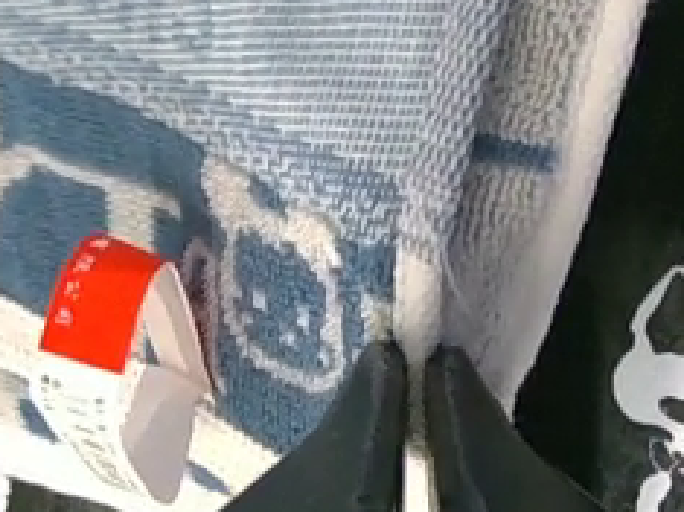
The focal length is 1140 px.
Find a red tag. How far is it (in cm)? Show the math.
Pixel: (97, 306)
Opposite edges: (79, 359), (121, 242)
Apparent size = sqrt((121 - 79)**2 + (359 - 242)**2) = 124 px
Actual size ~ 1.9 cm
Distance from the camera = focal length * actual size / apparent size = 1140 * 1.9 / 124 = 17.5 cm
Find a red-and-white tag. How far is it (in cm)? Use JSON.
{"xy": [120, 402], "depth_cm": 17.5}
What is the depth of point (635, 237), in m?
0.168
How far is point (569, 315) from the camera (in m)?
0.178
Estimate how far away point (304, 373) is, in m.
0.183
